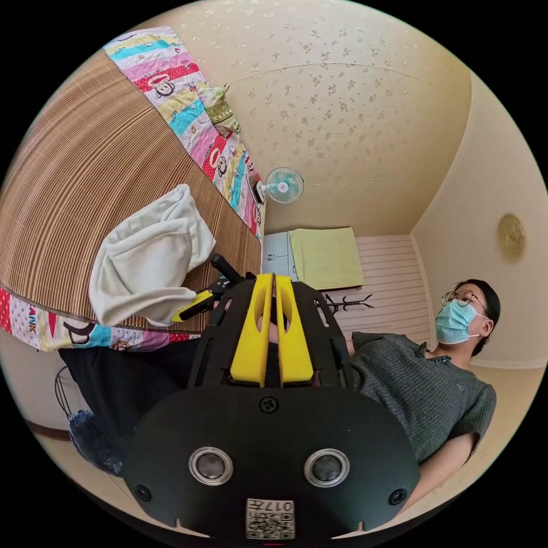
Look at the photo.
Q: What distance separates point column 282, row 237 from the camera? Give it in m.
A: 2.44 m.
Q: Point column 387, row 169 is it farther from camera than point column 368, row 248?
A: No.
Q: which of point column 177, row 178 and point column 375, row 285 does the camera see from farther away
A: Point column 375, row 285.
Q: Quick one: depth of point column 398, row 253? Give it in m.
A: 2.32 m.
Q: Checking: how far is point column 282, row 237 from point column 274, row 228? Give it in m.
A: 0.19 m.
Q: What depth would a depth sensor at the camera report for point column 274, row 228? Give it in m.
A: 2.41 m.
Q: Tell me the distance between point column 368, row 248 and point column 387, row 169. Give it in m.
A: 1.39 m.
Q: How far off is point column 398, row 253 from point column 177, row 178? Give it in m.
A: 3.10 m.
